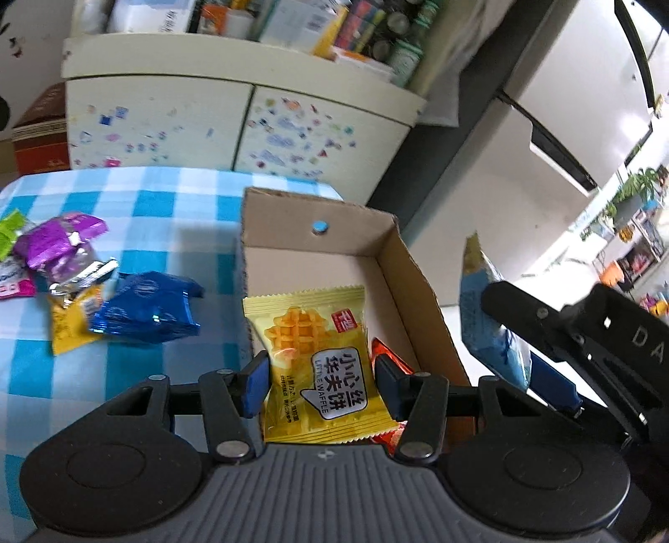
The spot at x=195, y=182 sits 38.5cm from the camera.
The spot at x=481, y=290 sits 12.8cm from the camera.
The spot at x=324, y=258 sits 36.7cm from the camera.
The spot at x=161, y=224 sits 32.1cm from the camera.
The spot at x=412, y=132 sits 52.8cm from the camera.
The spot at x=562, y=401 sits 12.9cm from the camera.
